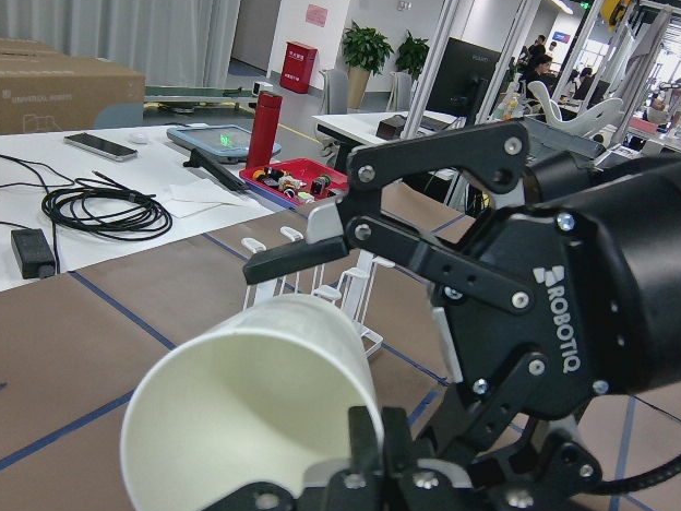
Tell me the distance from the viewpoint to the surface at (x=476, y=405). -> Depth: 7.2 inches.
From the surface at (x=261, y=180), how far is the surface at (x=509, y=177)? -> ~46.2 inches
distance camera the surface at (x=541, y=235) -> Depth: 6.6 inches.
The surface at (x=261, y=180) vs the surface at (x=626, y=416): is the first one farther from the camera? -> Yes
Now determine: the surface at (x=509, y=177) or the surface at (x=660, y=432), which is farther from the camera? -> I'd go with the surface at (x=660, y=432).
